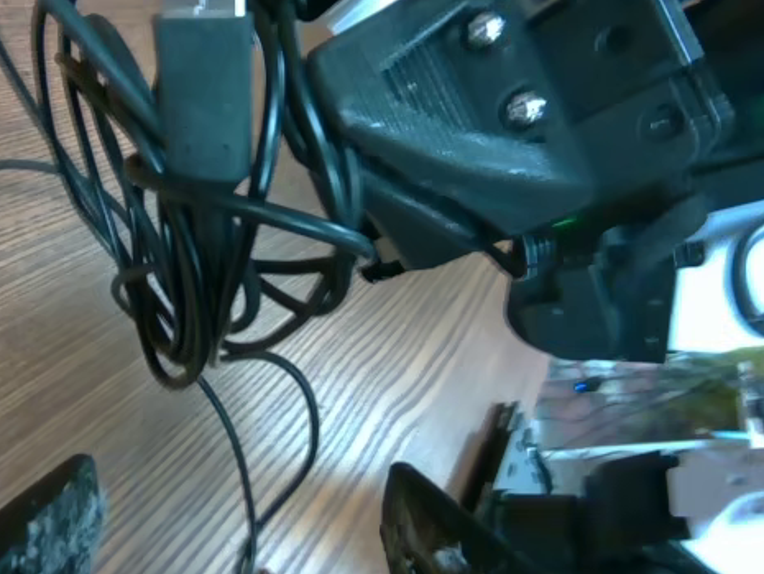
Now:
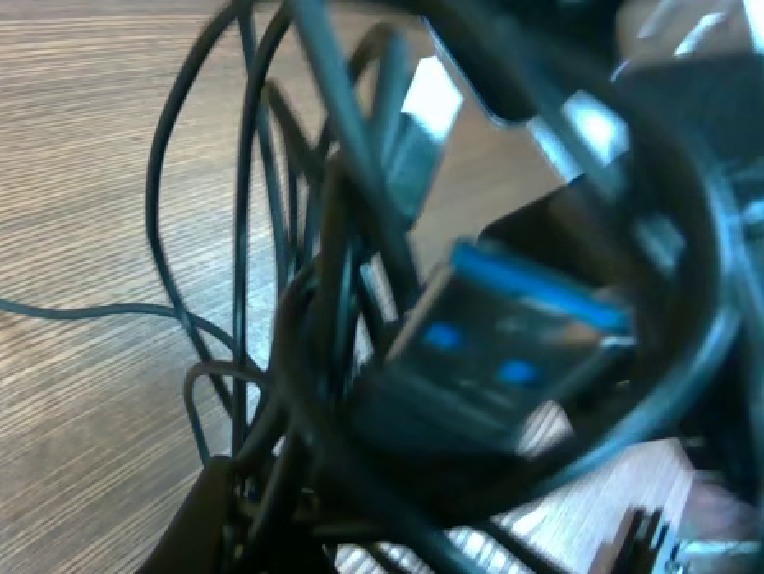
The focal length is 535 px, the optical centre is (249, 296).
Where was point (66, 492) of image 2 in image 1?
out of view
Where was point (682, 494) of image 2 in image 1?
[535, 390]
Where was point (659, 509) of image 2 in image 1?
[516, 401]
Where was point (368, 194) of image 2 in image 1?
moved
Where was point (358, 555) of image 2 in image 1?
[262, 448]
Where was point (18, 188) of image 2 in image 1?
out of view
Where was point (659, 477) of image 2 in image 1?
[518, 378]
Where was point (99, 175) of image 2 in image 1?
out of view
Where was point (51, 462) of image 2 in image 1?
out of view
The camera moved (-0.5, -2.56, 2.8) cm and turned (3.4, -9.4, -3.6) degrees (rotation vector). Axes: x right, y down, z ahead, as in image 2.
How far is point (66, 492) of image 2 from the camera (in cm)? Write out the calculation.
Match in image 1: out of view, so can't triangulate
Estimated depth ≈ 21.4 cm
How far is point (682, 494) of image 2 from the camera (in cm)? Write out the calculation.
Match in image 1: (535, 390)
Lens distortion: small
Without the rotation = (535, 390) rotated by (-3.4, 9.4, 3.6) degrees = (657, 459)
Disparity in y = 459 - 494 = -35 px
Pixels from centre = 459 - 296 = 163 px
Depth = (focal length * move down - pixels from centre * move ahead) / disparity = (535 * (-2.56) - 163 * 2.8) / (-35) = (-1369.6 - 456.4) / (-35) = -1826 / (-35) = 52.2 cm
